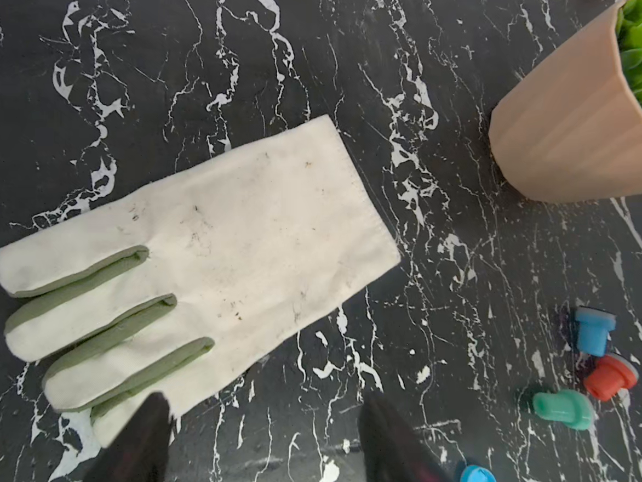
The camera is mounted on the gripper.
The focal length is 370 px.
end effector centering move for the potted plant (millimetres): right 228 / up 31
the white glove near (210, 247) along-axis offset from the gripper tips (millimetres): 152
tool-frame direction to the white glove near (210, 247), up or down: down
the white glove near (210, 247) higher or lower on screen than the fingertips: higher
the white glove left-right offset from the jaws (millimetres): left 41
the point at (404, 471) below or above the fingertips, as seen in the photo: below
